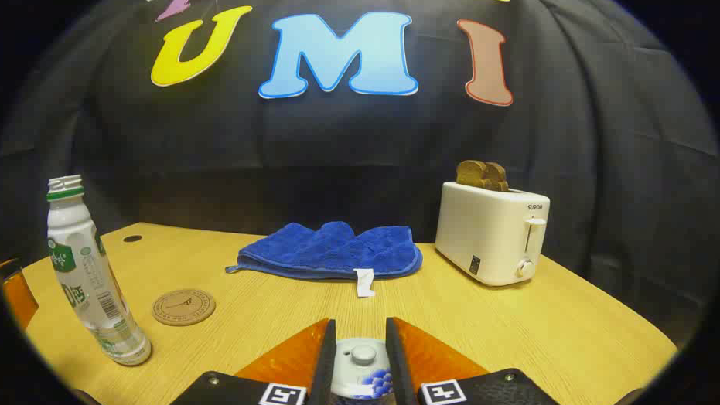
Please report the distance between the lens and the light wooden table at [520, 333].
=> 19.2 centimetres
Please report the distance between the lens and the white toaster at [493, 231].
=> 31.2 centimetres
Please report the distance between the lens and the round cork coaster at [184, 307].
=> 21.0 centimetres
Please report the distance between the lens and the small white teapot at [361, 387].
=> 8.4 centimetres
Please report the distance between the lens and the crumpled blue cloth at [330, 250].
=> 37.8 centimetres
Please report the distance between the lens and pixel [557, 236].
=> 48.0 centimetres
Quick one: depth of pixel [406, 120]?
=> 52.5 centimetres
